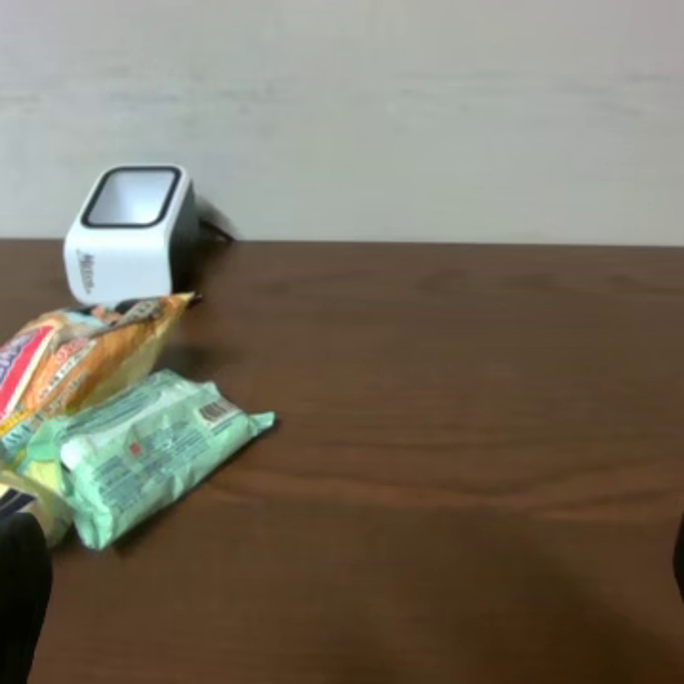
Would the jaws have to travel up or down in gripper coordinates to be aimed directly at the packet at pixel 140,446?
Go down.
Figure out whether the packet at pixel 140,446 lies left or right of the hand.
Confirmed: left.
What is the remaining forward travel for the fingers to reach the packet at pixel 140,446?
I'd say 189mm.
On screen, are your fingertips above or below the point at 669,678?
In the photo, the fingertips are above the point at 669,678.
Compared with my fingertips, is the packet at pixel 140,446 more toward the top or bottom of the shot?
The packet at pixel 140,446 is nearer the top of the shot than the fingertips.
